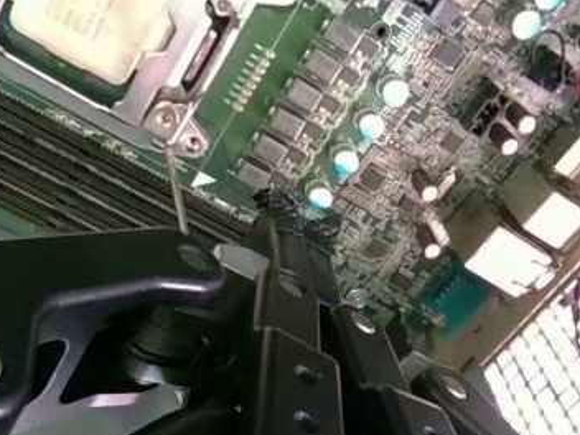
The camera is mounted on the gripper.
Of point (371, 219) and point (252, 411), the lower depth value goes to point (252, 411).
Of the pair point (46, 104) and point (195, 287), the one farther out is point (46, 104).
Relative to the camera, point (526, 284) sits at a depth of 21.3 centimetres.
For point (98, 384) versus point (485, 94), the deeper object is point (485, 94).
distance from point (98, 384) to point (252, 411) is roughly 3.4 centimetres
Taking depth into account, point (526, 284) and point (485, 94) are 6.1 centimetres apart.
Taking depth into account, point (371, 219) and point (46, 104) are 11.6 centimetres apart.
